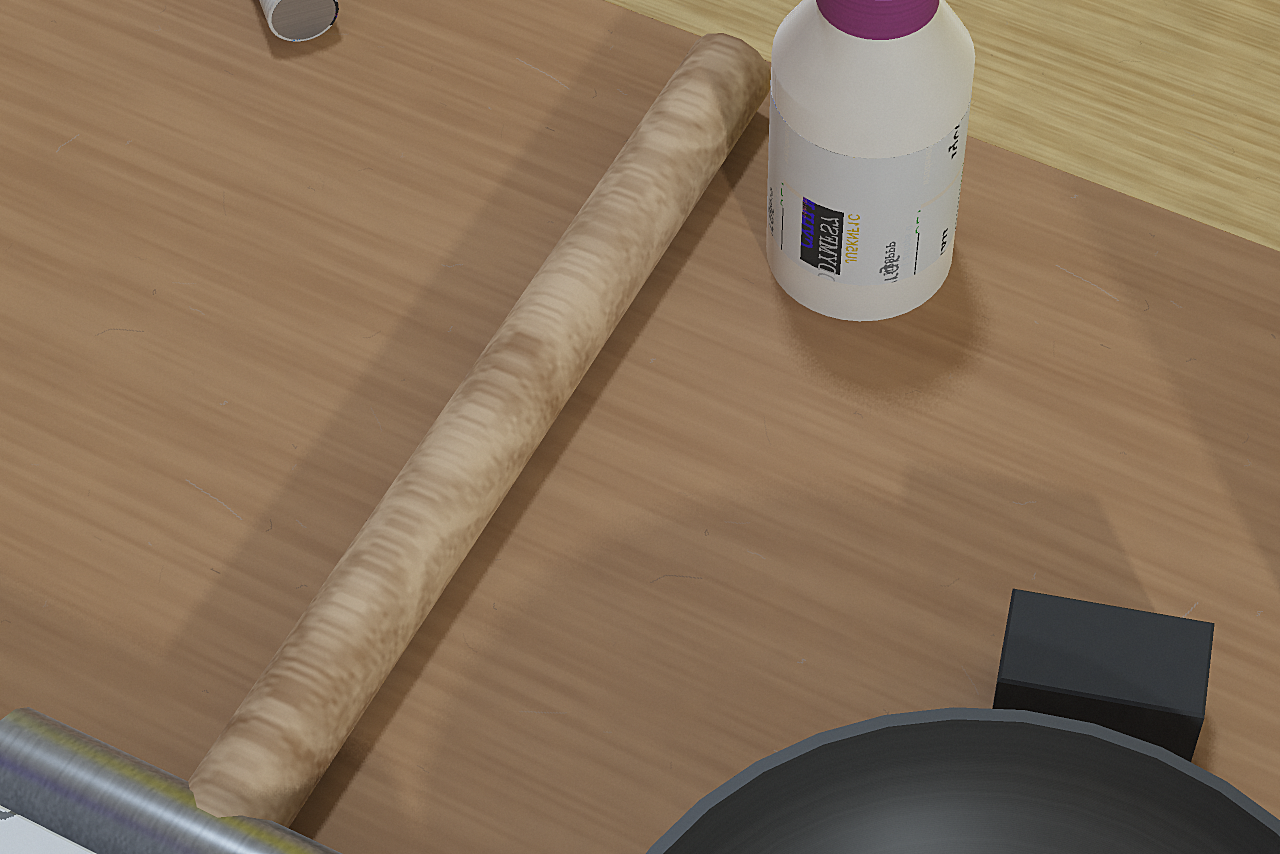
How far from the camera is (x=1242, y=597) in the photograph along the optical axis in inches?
25.03

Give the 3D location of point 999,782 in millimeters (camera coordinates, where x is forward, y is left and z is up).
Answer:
(572, -79, -78)

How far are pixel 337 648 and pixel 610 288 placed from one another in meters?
0.127

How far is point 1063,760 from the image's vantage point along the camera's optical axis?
567 millimetres

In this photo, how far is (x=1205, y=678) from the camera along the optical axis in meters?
0.588

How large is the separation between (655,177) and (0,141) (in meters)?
0.191

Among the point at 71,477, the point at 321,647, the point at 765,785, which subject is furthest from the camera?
the point at 71,477

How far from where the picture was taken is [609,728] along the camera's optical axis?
0.618m

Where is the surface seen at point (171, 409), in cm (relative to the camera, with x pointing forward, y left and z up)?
(67.7, 12.2, 0.5)

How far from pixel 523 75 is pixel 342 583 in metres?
0.194

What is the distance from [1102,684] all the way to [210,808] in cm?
20.2

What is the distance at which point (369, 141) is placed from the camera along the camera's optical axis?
732mm

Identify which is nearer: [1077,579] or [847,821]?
[847,821]

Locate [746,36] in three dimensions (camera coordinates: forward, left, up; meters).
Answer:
(1.860, -0.076, 0.280)

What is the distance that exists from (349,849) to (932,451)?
7.10 inches

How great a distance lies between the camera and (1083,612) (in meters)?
0.599

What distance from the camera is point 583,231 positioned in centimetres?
67.8

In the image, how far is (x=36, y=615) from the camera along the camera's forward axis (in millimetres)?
640

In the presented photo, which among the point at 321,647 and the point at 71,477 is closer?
the point at 321,647

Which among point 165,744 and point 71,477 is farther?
point 71,477

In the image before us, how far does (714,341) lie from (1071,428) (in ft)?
0.315

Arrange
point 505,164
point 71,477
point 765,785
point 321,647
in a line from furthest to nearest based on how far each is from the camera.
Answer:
point 505,164, point 71,477, point 321,647, point 765,785

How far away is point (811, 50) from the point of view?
0.630 meters
